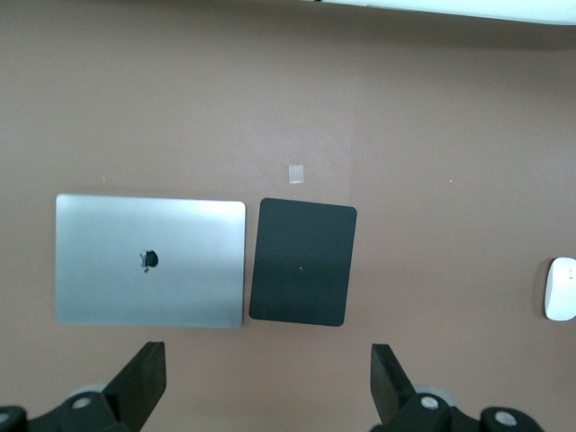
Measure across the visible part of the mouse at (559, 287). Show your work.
Real span: about 11.4 cm
Opposite edges: (559, 257), (559, 321)
Span in pixels = 321 - 257 = 64 px
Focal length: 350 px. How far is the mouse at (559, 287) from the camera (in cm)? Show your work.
Depth = focal length * real span / span in pixels = 350 * 11.4 / 64 = 62.3 cm
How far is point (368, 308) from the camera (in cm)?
59.9
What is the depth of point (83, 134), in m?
0.557
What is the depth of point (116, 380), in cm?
11.9
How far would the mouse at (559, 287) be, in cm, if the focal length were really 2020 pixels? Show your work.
Depth = focal length * real span / span in pixels = 2020 * 11.4 / 64 = 359.8 cm
